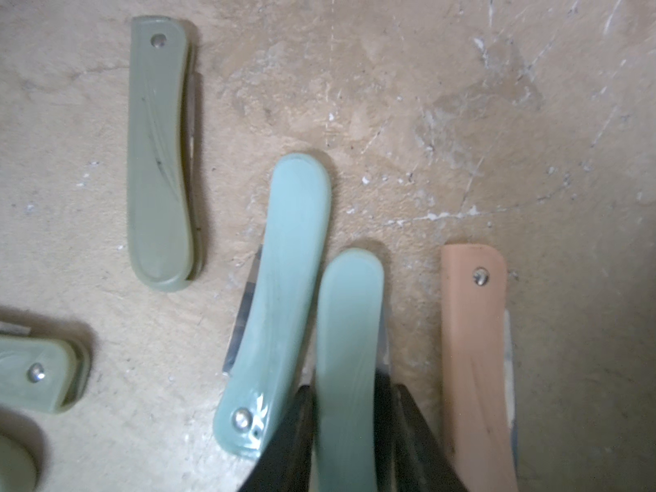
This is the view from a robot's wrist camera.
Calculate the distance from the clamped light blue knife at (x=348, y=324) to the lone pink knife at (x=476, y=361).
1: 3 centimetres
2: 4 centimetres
2
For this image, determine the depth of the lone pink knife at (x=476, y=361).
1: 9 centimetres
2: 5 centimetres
1
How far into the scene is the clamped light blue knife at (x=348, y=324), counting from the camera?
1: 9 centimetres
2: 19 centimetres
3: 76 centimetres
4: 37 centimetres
1
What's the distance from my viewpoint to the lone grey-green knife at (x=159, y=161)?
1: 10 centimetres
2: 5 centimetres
1
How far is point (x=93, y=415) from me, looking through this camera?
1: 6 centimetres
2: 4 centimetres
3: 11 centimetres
3
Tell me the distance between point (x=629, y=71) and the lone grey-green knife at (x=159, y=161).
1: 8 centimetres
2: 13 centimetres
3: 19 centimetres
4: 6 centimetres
3
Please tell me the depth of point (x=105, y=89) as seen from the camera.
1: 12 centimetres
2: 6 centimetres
1
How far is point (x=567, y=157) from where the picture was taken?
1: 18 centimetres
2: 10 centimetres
2
